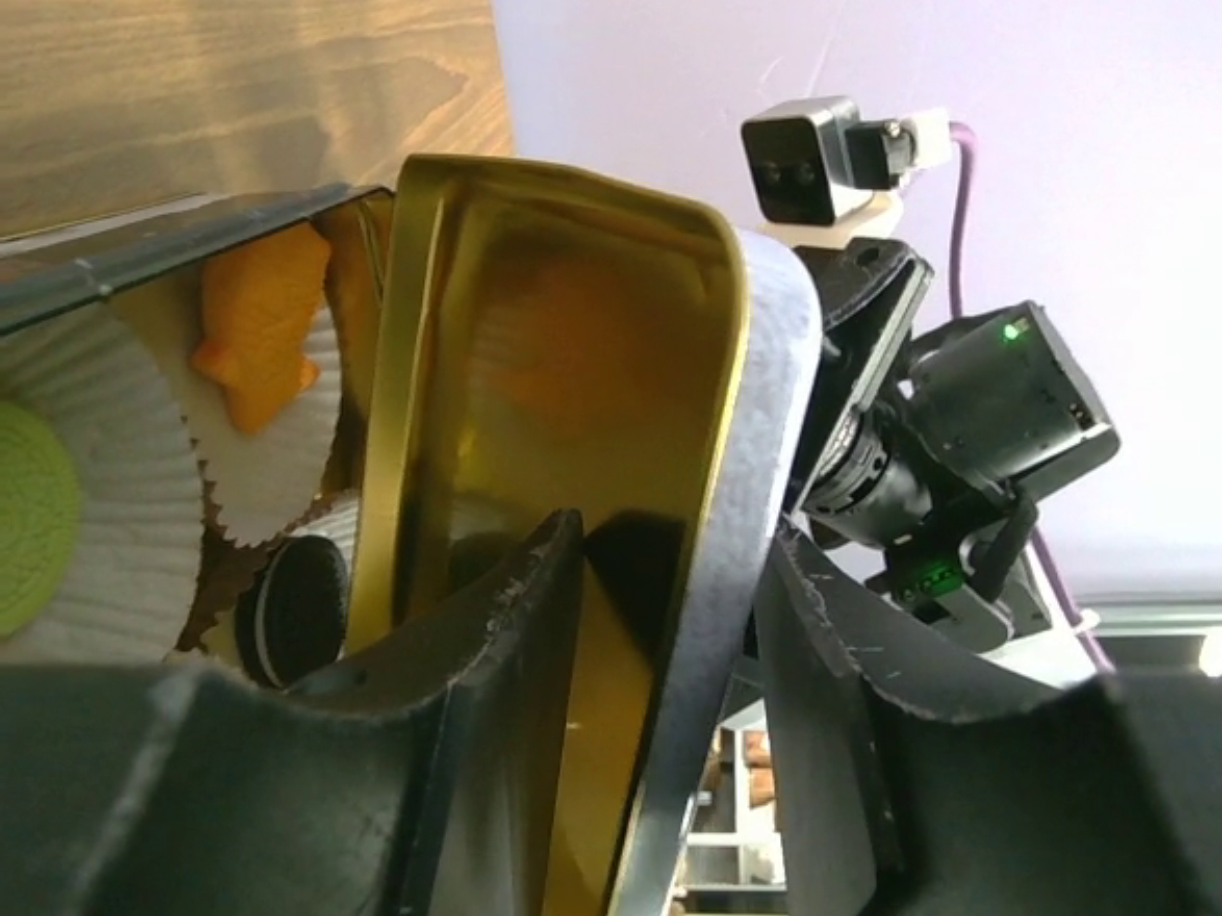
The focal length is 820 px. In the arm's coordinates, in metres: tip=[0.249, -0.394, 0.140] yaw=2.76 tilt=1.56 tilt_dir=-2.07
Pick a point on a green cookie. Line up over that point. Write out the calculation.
Green cookie: at (38, 479)
Where the gripper would land: (86, 539)
Offset right in the image ≈ -0.015 m
Offset up in the image ≈ 0.005 m
Image right, in the arm's axes = (cos(yaw), sin(yaw)) = (cos(2.76), sin(2.76)) = (-0.928, 0.372)
Image up, in the arm's axes = (-sin(yaw), cos(yaw)) = (-0.372, -0.928)
Move = offset right × image right + offset up × image up = -0.015 × (-0.928, 0.372) + 0.005 × (-0.372, -0.928) = (0.012, -0.010) m
Goal = tip + move = (0.249, -0.394) + (0.012, -0.010) = (0.261, -0.404) m
Length of the move = √(0.012² + (-0.010)²) = 0.016 m
Already lined up (within 0.02 m)? 0.016 < 0.02, so yes
